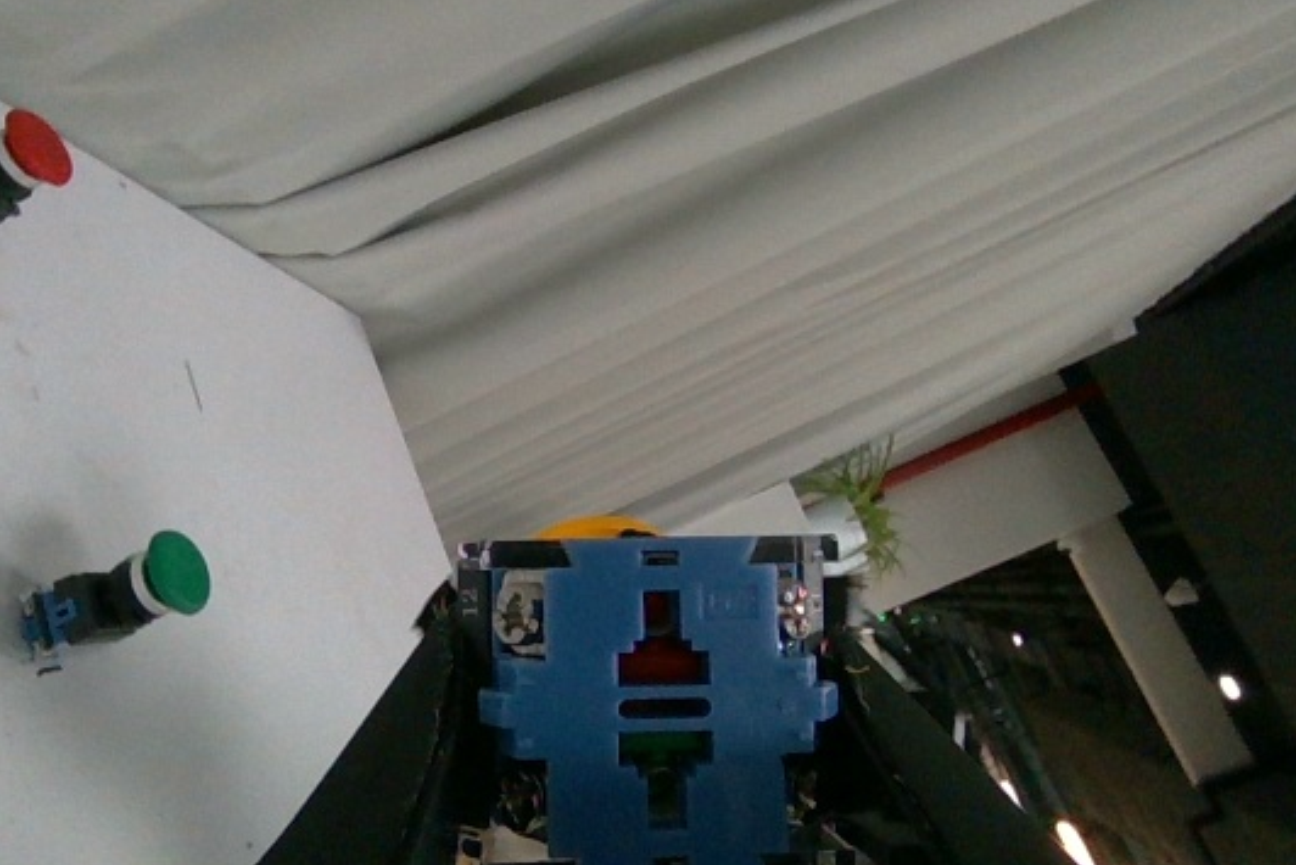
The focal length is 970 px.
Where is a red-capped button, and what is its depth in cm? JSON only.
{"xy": [35, 142], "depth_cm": 44.5}
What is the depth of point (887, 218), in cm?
105.9
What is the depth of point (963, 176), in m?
1.047
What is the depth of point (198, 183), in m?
0.675
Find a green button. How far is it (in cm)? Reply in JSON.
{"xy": [176, 564], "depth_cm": 41.0}
